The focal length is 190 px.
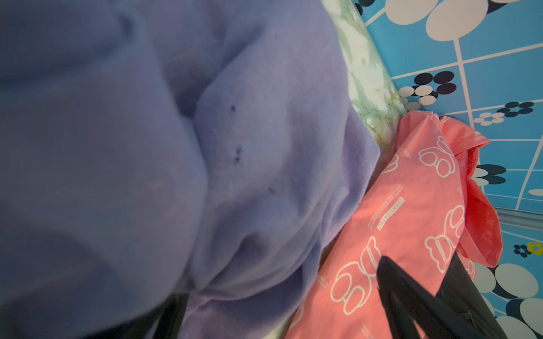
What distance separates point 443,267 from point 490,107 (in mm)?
285

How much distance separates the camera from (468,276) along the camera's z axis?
0.987 ft

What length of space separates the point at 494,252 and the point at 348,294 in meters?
0.299

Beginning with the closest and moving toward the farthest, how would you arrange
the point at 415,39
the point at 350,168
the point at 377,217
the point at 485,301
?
the point at 350,168 < the point at 377,217 < the point at 415,39 < the point at 485,301

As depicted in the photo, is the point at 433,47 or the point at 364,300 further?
the point at 433,47

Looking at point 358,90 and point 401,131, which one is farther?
point 401,131

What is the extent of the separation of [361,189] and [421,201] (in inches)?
4.55

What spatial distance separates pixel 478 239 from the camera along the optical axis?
1.006 feet

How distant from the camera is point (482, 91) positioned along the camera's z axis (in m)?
0.297

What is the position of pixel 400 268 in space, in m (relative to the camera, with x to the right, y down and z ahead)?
(0.051, 0.046, 0.083)

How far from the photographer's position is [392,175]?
0.705ft

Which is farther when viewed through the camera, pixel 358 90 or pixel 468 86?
pixel 468 86

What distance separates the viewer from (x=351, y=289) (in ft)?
0.580

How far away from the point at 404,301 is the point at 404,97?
371 millimetres

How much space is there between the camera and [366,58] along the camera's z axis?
229mm

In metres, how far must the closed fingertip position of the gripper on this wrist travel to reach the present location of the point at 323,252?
0.108

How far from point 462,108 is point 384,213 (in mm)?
283

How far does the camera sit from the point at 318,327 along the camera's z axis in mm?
157

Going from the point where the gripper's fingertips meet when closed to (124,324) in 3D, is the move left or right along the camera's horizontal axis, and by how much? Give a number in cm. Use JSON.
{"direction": "left", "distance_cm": 4.8}

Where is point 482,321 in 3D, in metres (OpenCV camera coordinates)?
(0.280, 0.217, 0.267)

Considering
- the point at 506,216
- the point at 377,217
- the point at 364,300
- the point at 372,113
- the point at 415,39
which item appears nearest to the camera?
the point at 364,300

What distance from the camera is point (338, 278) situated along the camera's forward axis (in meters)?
0.175

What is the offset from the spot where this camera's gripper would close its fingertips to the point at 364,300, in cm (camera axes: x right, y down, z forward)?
(7.7, 7.5, 8.5)

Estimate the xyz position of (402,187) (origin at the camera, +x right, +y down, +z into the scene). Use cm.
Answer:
(13.1, 3.1, 21.0)

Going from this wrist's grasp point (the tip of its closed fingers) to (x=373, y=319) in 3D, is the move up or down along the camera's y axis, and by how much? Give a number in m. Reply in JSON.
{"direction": "down", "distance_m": 0.093}

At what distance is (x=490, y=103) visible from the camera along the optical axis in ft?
1.018

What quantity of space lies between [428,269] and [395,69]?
274mm
